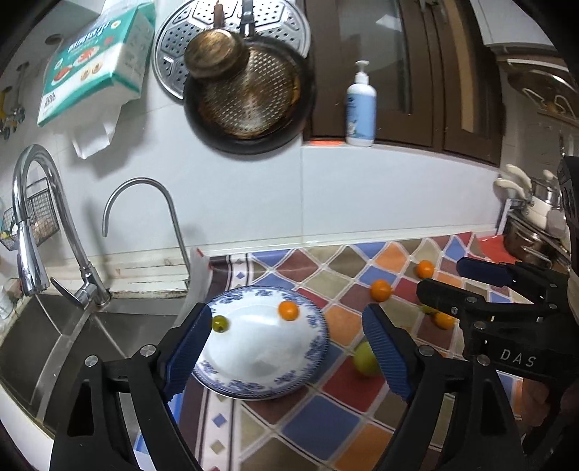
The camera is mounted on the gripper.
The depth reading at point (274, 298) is 0.39 meters.
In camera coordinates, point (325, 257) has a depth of 0.47 meters.
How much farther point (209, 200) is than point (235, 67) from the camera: 0.17 meters.
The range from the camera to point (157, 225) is 0.42 meters.
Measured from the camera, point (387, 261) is 0.47 meters away.
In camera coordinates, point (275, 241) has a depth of 0.48 meters.
